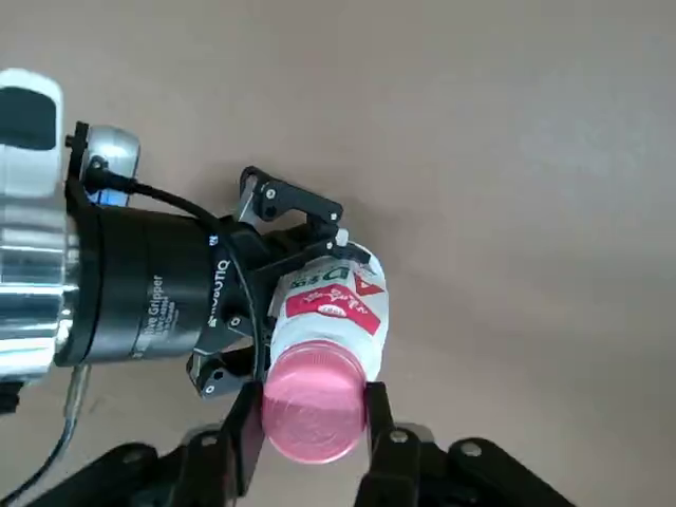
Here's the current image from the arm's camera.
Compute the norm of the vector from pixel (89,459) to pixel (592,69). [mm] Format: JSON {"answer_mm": 554}
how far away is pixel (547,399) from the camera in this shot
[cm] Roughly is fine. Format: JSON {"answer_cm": 35}
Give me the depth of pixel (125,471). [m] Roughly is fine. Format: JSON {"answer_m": 0.10}
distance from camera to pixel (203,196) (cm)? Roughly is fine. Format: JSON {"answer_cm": 34}
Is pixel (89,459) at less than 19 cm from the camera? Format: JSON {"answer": false}
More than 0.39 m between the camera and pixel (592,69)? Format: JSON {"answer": false}
